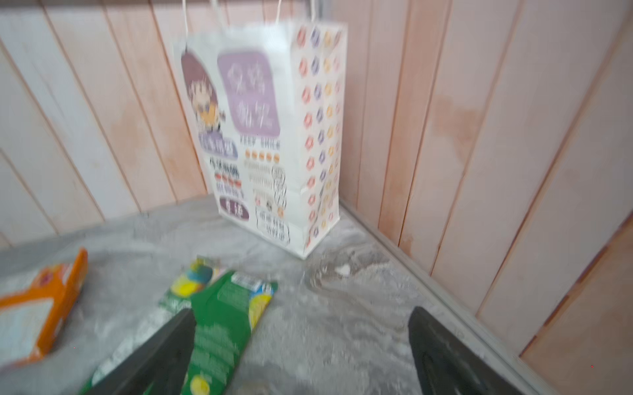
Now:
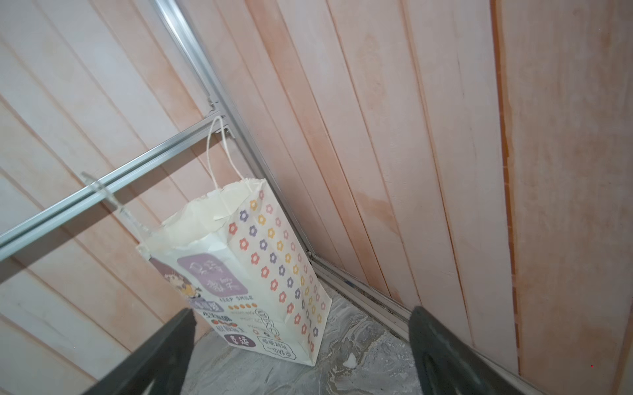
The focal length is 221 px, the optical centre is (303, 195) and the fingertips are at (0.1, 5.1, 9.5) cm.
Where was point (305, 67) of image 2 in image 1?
out of view
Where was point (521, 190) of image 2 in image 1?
out of view
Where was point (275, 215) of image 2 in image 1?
[338, 77]
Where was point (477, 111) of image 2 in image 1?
out of view
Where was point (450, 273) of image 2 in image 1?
[508, 224]
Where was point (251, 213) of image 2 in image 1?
[321, 46]
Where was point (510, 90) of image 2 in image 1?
out of view
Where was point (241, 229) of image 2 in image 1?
[308, 50]
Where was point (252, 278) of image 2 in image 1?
[294, 114]
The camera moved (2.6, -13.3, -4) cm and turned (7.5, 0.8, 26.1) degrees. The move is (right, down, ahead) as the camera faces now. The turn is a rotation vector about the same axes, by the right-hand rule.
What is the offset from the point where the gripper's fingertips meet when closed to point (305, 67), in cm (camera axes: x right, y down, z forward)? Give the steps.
Same point in image 1: out of view, so can't triangulate
Depth by eye ~ 25.6 cm
Right of the camera ~ 0.2 cm
Down from the camera ~ -13.7 cm
Offset = (right, down, depth) - fingertips = (0.2, -13.7, 25.6) - (0.1, 5.1, 9.5) = (0.1, -18.8, 16.1) cm
Is that point where the fingertips would close? no
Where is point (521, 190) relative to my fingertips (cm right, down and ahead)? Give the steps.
Same point in image 1: out of view, so can't triangulate
Depth by eye ~ 16.2 cm
Right of the camera = (x - centre x) * depth / focal length = (521 - 303) * 16.2 / 221 = 16.0 cm
Down from the camera = (y - centre y) * depth / focal length = (190 - 195) * 16.2 / 221 = -0.4 cm
Offset = (right, down, depth) - fingertips = (16.0, -0.4, 16.2) - (0.1, 5.1, 9.5) = (15.9, -5.5, 6.7) cm
Is that point where the fingertips would close? no
